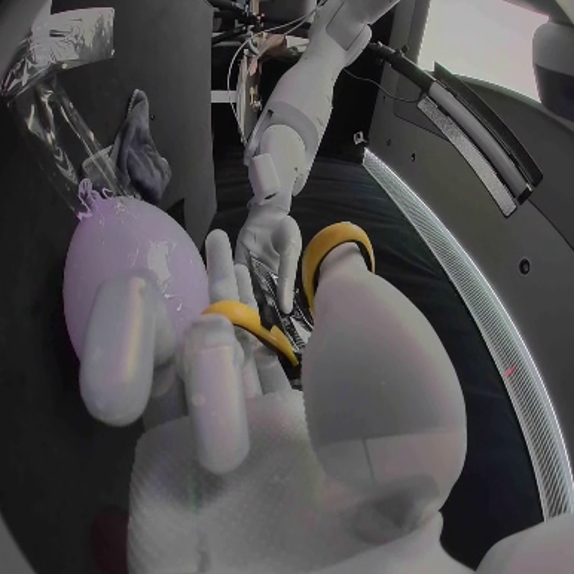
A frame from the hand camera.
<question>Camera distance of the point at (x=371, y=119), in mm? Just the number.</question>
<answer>2238</answer>
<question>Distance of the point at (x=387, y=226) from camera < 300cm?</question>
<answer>Yep</answer>
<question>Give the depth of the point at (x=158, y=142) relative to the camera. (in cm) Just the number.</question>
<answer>31.2</answer>
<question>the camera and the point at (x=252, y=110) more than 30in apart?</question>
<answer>Yep</answer>
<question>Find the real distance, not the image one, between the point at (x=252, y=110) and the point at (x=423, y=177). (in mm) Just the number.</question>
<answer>1655</answer>
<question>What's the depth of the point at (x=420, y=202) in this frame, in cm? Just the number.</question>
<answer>154.4</answer>
